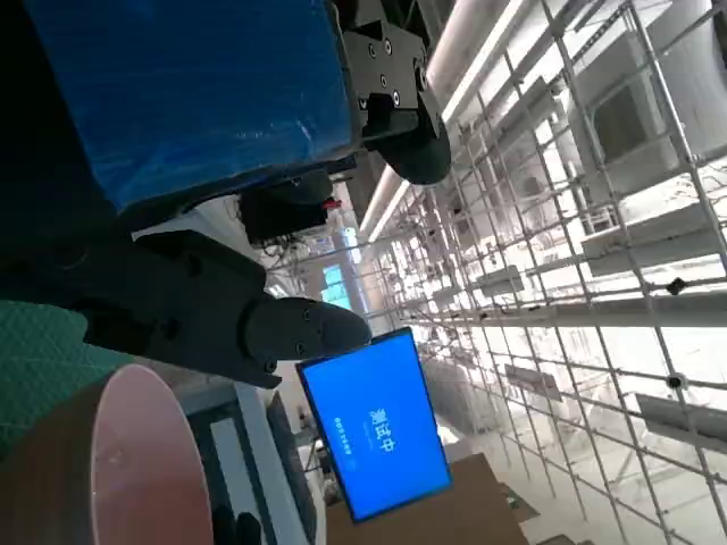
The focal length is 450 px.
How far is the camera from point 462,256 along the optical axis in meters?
6.035

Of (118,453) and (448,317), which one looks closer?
(118,453)

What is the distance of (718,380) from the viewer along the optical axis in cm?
290.5

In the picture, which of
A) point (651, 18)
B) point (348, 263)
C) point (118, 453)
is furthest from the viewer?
point (348, 263)

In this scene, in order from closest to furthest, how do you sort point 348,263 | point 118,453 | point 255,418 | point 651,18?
point 118,453 → point 255,418 → point 651,18 → point 348,263

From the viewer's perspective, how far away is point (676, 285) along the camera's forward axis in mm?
2916

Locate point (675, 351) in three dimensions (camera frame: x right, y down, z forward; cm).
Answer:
(224.6, 54.5, 316.2)

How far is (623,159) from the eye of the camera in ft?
10.200

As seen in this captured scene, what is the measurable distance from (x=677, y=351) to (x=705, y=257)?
78.0 centimetres

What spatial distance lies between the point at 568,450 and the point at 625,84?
3.552 meters

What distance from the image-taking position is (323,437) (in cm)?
124.3

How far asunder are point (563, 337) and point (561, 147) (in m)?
1.846

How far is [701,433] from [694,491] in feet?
1.851

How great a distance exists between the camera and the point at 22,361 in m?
0.354

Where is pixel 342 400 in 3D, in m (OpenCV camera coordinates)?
(-0.054, 0.348, 1.242)

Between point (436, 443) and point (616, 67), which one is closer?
point (436, 443)

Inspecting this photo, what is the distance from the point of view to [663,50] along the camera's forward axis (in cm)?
263.9

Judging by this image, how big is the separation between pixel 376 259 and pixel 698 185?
3.845m

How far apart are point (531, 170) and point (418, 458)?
3608mm

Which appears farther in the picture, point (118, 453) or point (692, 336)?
point (692, 336)

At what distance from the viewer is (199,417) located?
942 mm

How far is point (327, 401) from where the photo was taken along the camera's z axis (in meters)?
1.234

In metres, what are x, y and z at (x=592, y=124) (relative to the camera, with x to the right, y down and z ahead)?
(1.719, -1.128, 3.297)
